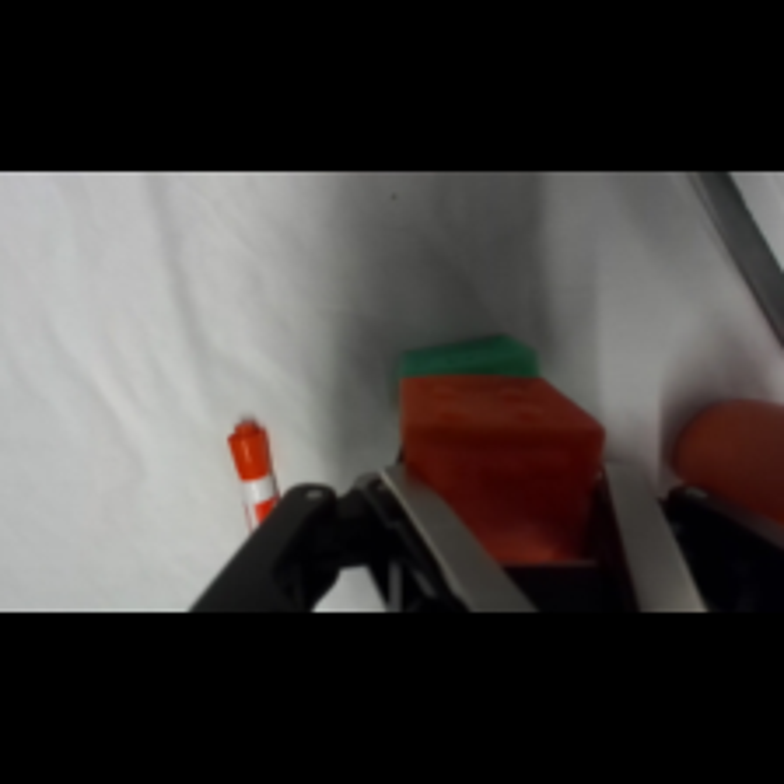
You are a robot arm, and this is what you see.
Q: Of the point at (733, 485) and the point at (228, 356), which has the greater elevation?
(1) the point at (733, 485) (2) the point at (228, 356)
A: (1) the point at (733, 485)
